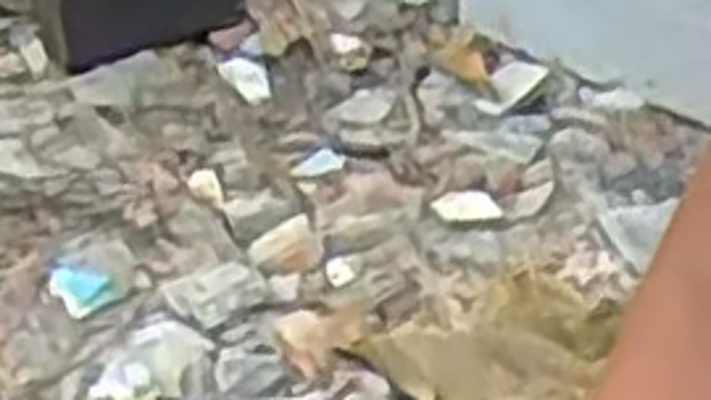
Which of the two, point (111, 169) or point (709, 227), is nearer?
point (709, 227)

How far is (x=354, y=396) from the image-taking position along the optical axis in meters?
1.176

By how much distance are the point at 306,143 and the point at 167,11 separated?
24.5 cm

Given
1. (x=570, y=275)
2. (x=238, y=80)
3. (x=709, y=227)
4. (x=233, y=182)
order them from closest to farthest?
(x=709, y=227)
(x=570, y=275)
(x=233, y=182)
(x=238, y=80)

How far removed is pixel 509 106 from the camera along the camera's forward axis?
1.548m

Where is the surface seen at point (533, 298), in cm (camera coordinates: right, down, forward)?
(13.4, 7.4, 124.3)

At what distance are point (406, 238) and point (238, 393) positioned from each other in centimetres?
25.3

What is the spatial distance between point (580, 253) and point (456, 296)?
0.382 ft

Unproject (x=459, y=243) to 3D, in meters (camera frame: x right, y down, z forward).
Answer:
(0.086, 0.036, 1.362)

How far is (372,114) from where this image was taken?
1562 millimetres

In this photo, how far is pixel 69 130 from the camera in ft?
5.147

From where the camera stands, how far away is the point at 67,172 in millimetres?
1504

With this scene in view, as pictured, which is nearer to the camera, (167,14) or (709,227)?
(709,227)

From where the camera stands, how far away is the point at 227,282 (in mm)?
1311

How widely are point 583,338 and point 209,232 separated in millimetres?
360

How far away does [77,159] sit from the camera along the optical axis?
1522mm

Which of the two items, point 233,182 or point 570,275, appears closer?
point 570,275

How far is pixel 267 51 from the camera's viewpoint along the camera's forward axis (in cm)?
168.4

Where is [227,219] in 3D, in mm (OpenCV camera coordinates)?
(-108, 17, 1411)

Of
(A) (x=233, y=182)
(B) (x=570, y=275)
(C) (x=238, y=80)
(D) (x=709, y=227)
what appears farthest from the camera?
(C) (x=238, y=80)

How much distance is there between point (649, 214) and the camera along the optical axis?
138.2 centimetres

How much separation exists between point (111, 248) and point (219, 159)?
163mm

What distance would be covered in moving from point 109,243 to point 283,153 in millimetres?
195
